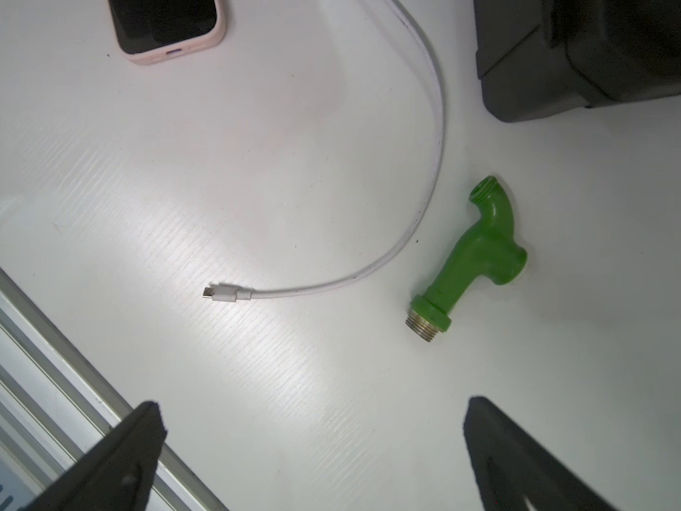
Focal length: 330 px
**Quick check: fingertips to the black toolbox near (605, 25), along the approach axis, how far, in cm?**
Roughly 6.6 centimetres.

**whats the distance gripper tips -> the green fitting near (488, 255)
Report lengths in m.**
0.163 metres.

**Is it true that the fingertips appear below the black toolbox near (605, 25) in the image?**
Yes.

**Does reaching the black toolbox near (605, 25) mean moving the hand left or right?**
The answer is right.

